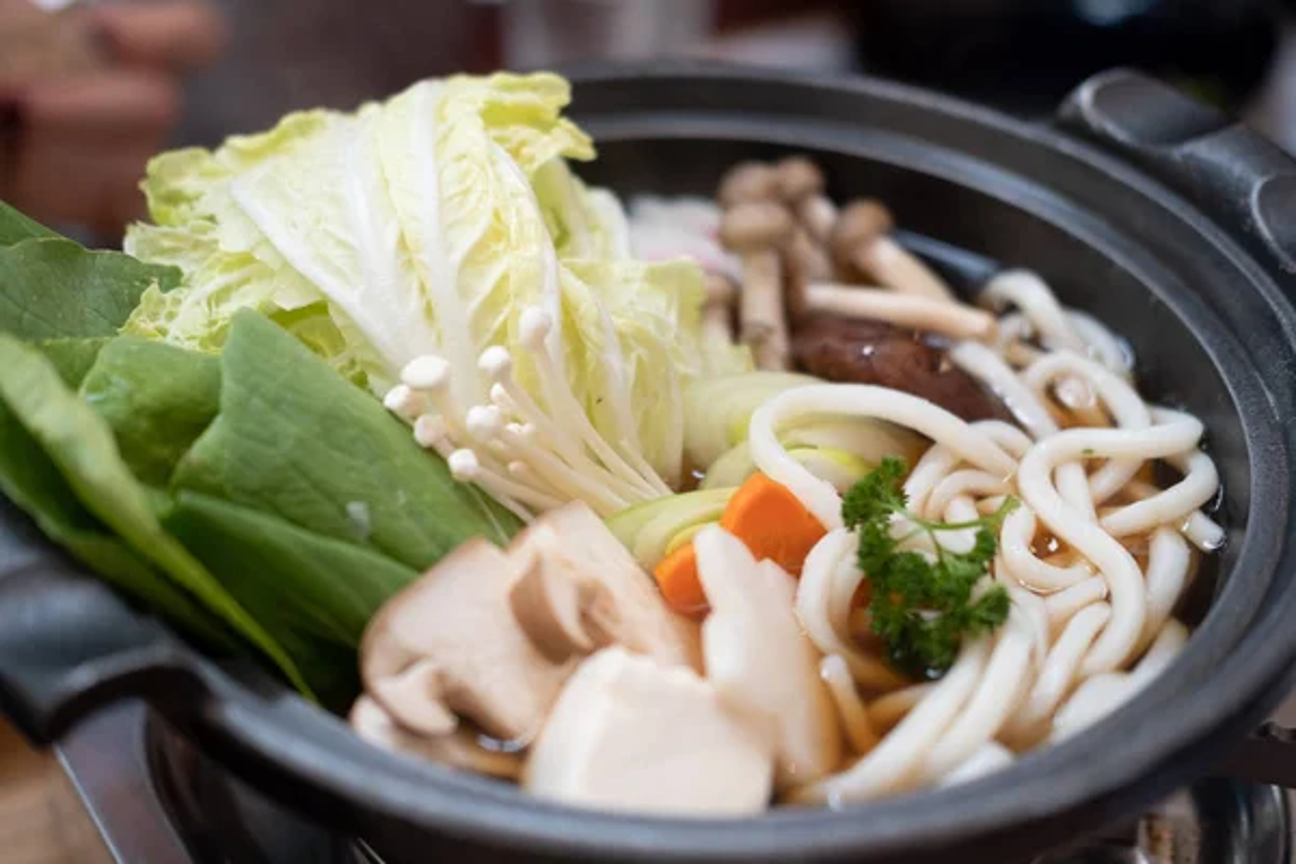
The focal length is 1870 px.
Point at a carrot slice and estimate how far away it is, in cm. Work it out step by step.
Position in the image: (757, 530)
Endpoints: (662, 590), (804, 506)
Size in pixels = sqrt((804 - 662)**2 + (590 - 506)**2) = 165 px
Physical size ~ 3.1 cm
Distance from the camera = focal length * physical size / size in pixels = 1870 * 3.1 / 165 = 35.1 cm
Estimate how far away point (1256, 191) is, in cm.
38.5
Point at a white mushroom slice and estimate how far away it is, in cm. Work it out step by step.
Position in the image: (765, 657)
Endpoints: (709, 528), (817, 778)
Size in pixels = sqrt((817 - 709)**2 + (778 - 528)**2) = 272 px
Physical size ~ 4.7 cm
Distance from the camera = focal length * physical size / size in pixels = 1870 * 4.7 / 272 = 32.3 cm
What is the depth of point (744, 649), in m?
0.31
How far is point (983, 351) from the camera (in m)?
0.43
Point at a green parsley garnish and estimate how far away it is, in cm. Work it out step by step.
Position in the image: (919, 582)
Endpoints: (875, 469), (957, 653)
Size in pixels = sqrt((957 - 875)**2 + (653 - 469)**2) = 201 px
Physical size ~ 3.6 cm
Distance from the camera = focal length * physical size / size in pixels = 1870 * 3.6 / 201 = 33.5 cm
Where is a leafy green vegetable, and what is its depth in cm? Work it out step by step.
Position in the image: (437, 260)
Endpoints: (152, 173), (748, 359)
Size in pixels = sqrt((748 - 152)**2 + (359 - 173)**2) = 624 px
Physical size ~ 12.5 cm
Distance from the camera = focal length * physical size / size in pixels = 1870 * 12.5 / 624 = 37.5 cm
